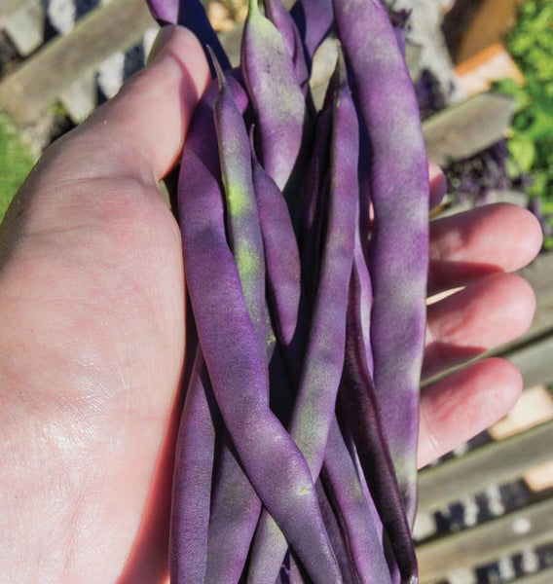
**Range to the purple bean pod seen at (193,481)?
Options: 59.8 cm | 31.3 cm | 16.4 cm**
31.3 cm

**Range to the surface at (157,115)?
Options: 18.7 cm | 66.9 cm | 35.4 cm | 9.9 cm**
35.4 cm

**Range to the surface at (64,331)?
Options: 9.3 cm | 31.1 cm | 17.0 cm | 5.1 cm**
31.1 cm

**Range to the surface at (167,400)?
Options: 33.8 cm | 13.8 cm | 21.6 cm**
33.8 cm

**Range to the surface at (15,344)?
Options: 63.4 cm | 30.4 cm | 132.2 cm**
30.4 cm

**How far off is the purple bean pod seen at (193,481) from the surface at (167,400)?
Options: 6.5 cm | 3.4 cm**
3.4 cm

